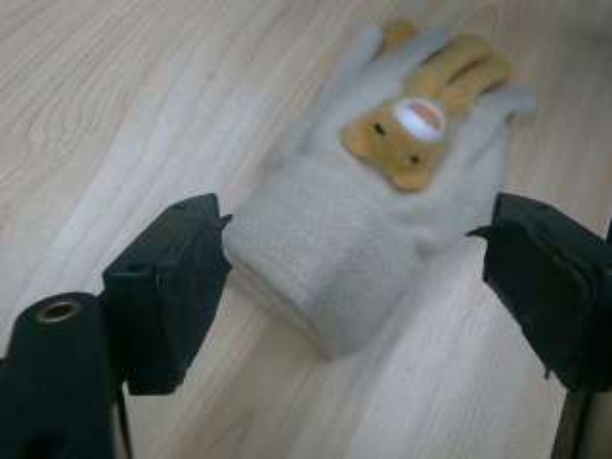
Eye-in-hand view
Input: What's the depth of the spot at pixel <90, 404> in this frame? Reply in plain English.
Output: Maybe 5.3 cm.
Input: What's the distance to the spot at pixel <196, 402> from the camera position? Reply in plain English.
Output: About 17.0 cm.
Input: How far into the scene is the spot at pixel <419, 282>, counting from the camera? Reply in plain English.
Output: Its depth is about 20.0 cm.
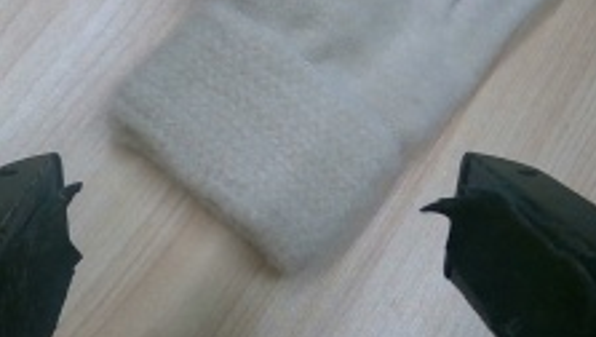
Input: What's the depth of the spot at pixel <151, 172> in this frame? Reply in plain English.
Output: Maybe 17.0 cm.
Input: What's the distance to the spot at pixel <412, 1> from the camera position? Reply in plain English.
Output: About 19.7 cm.
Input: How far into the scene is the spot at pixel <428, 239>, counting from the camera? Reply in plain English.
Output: Its depth is about 18.5 cm.
